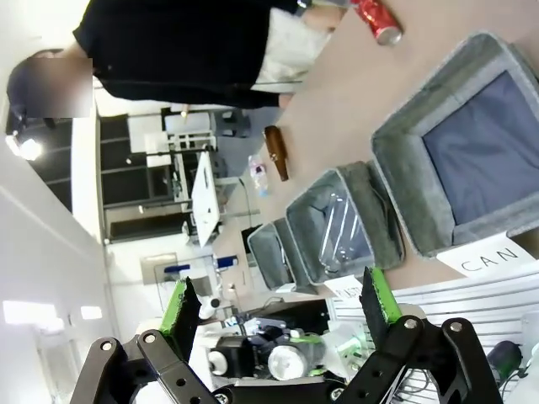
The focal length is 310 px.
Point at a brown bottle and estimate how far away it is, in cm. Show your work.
Location: (277, 151)
Endpoints: (270, 125), (285, 180)
Size in the image = √((285 - 270)² + (180 - 125)²) = 57 px
True size ≈ 19.2 cm
Depth = focal length × true size / size in the image = 310 × 19.2 / 57 = 104.4 cm
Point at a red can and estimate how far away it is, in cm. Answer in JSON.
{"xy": [376, 21], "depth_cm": 46.0}
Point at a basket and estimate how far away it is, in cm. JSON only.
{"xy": [397, 146], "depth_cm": 48.5}
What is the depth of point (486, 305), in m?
0.511
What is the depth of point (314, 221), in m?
0.827
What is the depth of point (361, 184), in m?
0.573
